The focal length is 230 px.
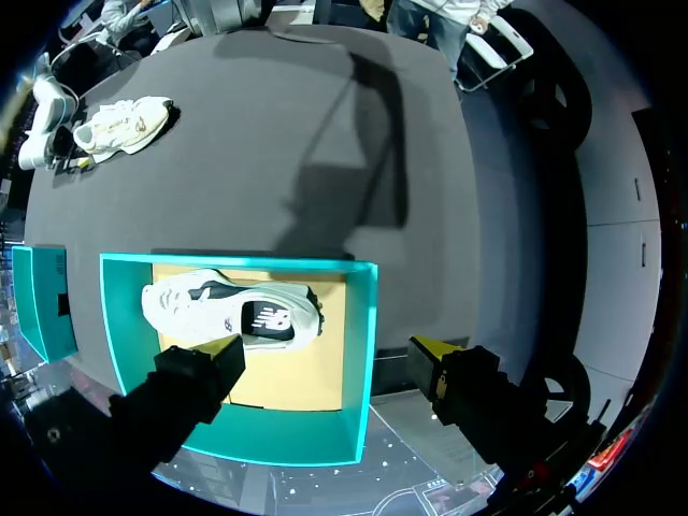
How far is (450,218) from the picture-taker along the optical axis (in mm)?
396

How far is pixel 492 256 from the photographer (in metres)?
1.231

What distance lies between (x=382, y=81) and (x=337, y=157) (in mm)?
233

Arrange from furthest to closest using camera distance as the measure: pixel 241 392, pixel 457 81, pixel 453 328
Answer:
pixel 457 81 > pixel 453 328 > pixel 241 392

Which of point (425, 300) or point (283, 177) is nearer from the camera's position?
point (283, 177)

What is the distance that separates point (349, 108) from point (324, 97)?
0.183 feet

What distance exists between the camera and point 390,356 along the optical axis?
380mm

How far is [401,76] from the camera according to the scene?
386 mm

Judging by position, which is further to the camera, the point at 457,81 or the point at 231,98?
the point at 457,81

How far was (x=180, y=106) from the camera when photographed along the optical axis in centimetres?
32.9

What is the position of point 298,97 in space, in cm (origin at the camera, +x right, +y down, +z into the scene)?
(-7.0, -30.9, 36.0)

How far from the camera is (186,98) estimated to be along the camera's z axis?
330 mm

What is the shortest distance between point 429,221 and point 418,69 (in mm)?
403

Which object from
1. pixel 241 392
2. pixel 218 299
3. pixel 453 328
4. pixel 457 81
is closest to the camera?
pixel 218 299

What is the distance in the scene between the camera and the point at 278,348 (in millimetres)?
257

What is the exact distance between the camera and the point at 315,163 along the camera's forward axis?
365 millimetres

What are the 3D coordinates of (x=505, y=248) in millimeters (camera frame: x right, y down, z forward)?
(1183, -50, 1249)

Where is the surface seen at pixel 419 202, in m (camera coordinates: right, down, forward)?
(0.155, -0.098, 0.388)

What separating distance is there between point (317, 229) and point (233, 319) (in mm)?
194

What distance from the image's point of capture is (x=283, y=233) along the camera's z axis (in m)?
0.359

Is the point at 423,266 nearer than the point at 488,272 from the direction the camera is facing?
Yes

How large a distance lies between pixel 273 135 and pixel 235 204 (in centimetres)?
14.0

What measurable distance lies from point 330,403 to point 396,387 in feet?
0.429
